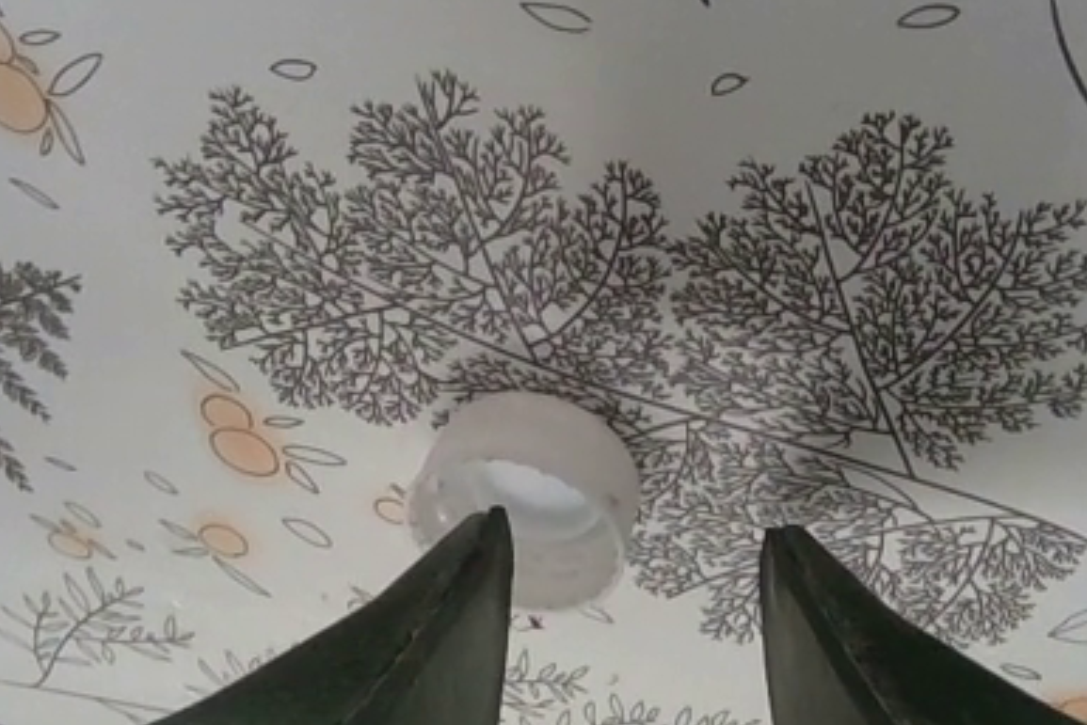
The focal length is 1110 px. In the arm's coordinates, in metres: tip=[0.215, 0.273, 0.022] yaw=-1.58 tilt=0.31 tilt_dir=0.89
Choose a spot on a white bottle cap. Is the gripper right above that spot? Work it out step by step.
White bottle cap: at (526, 503)
Where the gripper would land: (647, 503)
Offset right in the image ≈ -0.018 m
Offset up in the image ≈ -0.004 m
Image right, in the arm's axes = (cos(yaw), sin(yaw)) = (cos(-1.58), sin(-1.58)) = (-0.009, -1.000)
Image up, in the arm's axes = (-sin(yaw), cos(yaw)) = (1.000, -0.009)
Move = offset right × image right + offset up × image up = -0.018 × (-0.009, -1.000) + (-0.004) × (1.000, -0.009) = (-0.004, 0.018) m
Goal = tip + move = (0.215, 0.273) + (-0.004, 0.018) = (0.211, 0.291) m
Length of the move = √((-0.004)² + 0.018²) = 0.018 m
Lined up (within 0.02 m)? 0.018 < 0.02, so yes
